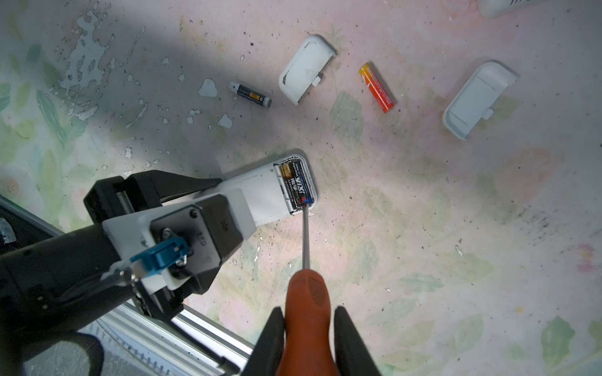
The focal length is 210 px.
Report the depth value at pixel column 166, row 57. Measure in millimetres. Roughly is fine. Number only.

224

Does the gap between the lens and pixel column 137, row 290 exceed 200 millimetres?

no

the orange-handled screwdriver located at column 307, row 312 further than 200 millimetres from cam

no

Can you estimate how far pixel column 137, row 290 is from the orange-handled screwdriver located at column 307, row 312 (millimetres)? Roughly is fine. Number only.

129

